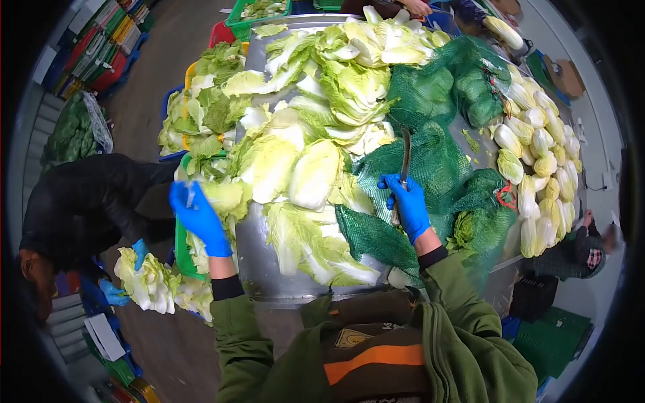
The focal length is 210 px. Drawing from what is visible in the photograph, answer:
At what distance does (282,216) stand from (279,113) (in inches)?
11.59

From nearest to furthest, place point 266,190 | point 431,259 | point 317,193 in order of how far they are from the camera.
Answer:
point 431,259
point 317,193
point 266,190

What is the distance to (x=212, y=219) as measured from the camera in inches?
13.03

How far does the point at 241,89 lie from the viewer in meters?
0.595

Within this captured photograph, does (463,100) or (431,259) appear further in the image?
(463,100)

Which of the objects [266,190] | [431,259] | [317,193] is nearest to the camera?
[431,259]

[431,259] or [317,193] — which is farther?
[317,193]

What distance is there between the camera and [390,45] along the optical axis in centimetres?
55.1

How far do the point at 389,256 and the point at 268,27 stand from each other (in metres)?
0.991

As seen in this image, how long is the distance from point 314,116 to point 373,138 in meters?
0.191

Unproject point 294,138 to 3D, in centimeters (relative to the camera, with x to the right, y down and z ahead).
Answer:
(-8.2, -17.2, 61.0)

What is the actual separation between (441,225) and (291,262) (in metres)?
0.472

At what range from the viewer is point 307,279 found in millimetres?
561

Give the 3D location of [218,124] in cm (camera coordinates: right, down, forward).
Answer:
(-41.0, -28.2, 72.0)

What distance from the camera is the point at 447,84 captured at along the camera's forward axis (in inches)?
23.16

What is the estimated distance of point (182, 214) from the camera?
33.2 cm

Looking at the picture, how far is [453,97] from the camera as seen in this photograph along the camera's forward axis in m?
0.609

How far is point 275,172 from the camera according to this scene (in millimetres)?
567

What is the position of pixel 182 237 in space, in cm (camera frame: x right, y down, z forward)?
(-64.3, 19.8, 78.1)

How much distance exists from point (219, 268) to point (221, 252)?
0.103ft

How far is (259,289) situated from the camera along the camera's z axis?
575 millimetres

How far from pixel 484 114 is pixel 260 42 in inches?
36.39
